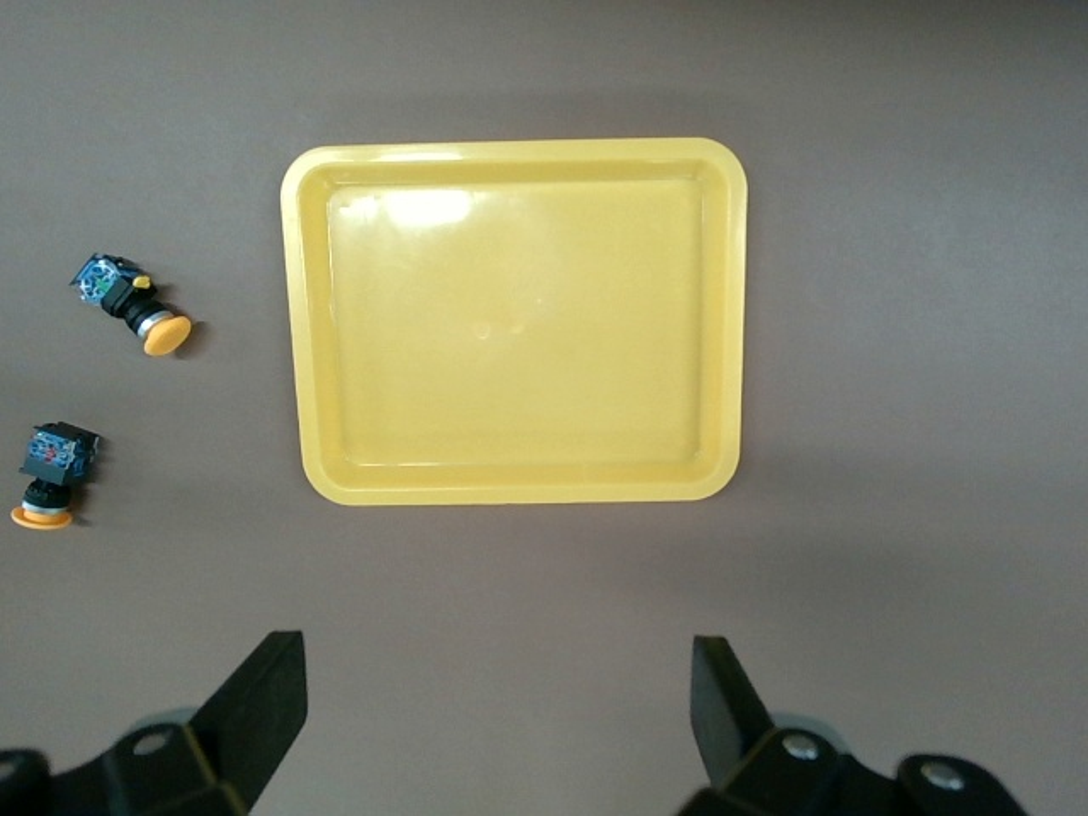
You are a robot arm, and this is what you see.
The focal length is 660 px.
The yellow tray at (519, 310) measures 33 centimeters across.
